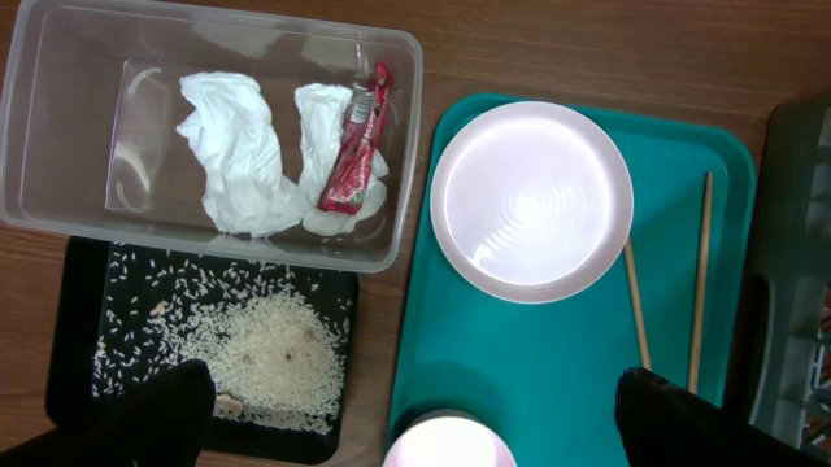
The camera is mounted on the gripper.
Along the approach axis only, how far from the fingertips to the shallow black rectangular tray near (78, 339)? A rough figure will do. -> 237mm.
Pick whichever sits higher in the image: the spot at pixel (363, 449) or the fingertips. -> The fingertips.
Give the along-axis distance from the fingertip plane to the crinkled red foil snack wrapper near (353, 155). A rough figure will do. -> 289mm.
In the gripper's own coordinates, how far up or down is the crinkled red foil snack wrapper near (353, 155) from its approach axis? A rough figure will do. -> 27mm down.
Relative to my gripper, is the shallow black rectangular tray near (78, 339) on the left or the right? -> Left.
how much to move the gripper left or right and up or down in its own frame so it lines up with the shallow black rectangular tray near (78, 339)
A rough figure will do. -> 318mm left, then 188mm down.
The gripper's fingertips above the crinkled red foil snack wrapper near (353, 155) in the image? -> No.
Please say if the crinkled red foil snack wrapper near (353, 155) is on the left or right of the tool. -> Left.
